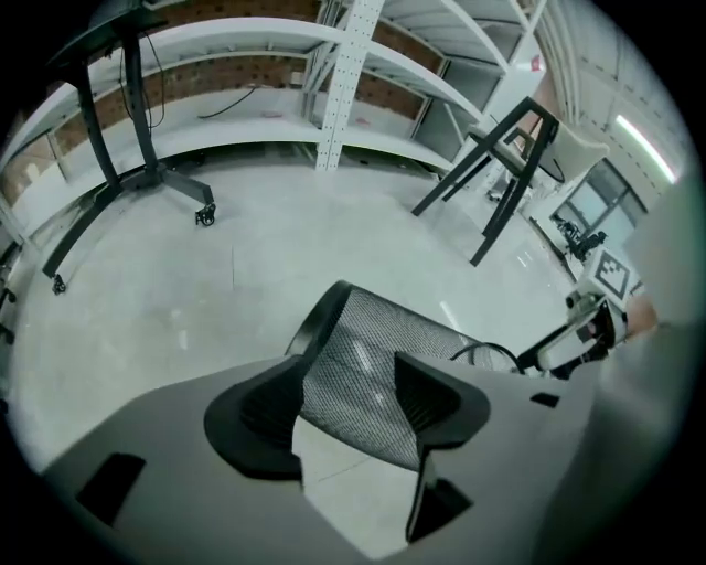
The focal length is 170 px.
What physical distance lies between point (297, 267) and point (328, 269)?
76 millimetres

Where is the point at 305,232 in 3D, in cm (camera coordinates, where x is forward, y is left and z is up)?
(46.6, 13.4, 13.1)

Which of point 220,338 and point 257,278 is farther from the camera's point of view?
point 257,278

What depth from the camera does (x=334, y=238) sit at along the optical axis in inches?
18.99

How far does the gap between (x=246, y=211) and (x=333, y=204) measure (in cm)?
29.8

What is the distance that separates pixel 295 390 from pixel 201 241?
1.624ft

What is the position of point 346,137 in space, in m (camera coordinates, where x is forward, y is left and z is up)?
(0.629, 0.019, 0.638)

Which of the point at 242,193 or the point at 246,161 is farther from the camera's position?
the point at 246,161

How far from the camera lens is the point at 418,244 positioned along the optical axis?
579 mm

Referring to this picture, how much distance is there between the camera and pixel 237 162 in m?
0.613

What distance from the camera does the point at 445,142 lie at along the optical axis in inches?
38.35

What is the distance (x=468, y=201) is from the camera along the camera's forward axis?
114.8cm

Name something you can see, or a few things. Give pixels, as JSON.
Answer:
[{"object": "mesh wall", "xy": [375, 354]}, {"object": "wheeled stand", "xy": [141, 121]}]

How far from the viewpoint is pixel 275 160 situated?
687mm

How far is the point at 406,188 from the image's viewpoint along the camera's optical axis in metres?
0.855

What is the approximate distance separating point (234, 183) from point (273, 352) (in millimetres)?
638

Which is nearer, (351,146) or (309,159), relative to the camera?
(309,159)

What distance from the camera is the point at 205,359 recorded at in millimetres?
232
